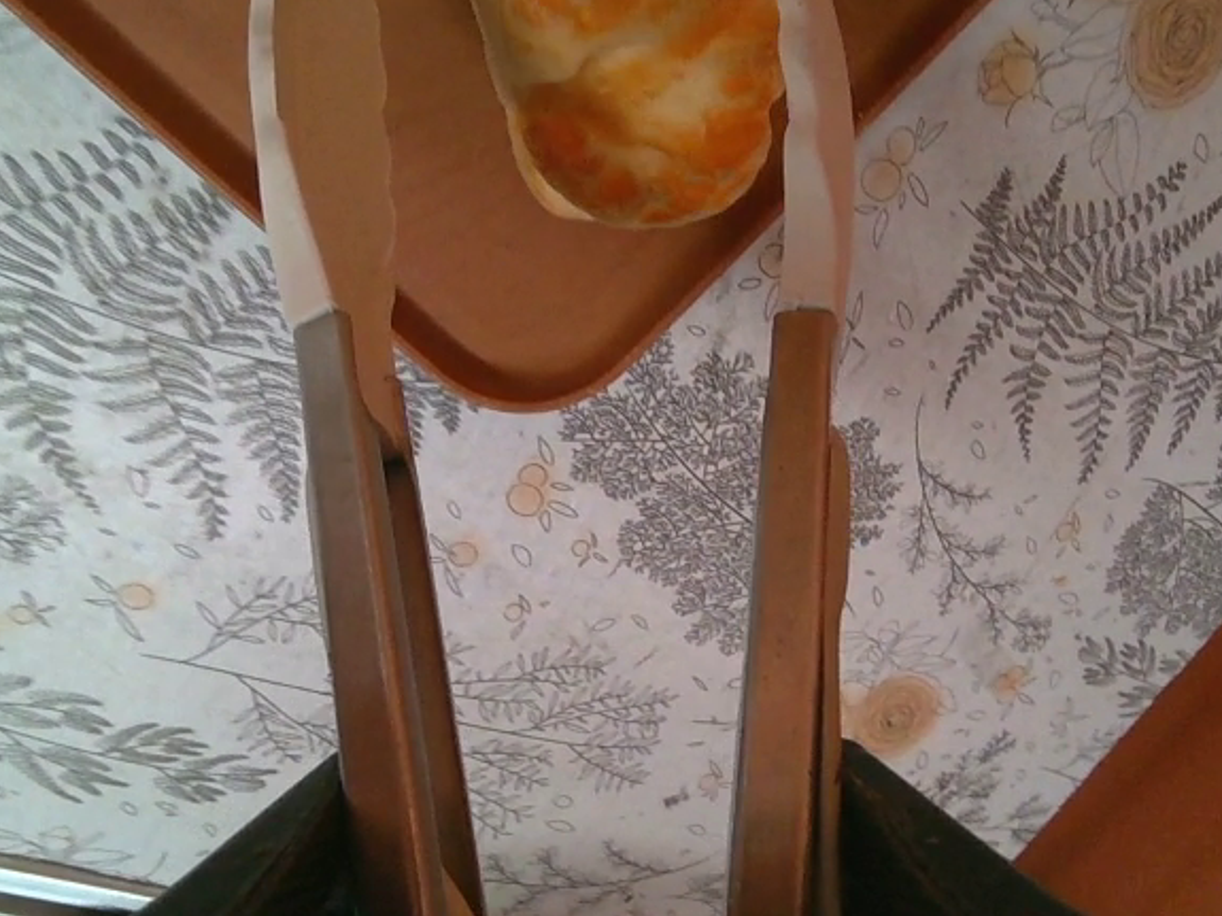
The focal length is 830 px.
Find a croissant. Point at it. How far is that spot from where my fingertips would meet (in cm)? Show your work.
Where the fingertips would meet: at (594, 784), depth ≈ 9.6 cm
Croissant: at (638, 94), depth ≈ 16.1 cm
Forward = object depth - fingertip depth = 16.1 - 9.6 = 6.5 cm
Right of the fingertips ≈ 1.0 cm
Down from the fingertips ≈ -11.3 cm
Straight-line distance = √(forward² + right² + down²) = √(6.5² + 1.0² + (-11.3)²) = 13.1 cm
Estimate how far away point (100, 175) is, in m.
0.179
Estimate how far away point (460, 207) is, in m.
0.198
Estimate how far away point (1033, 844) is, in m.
0.394
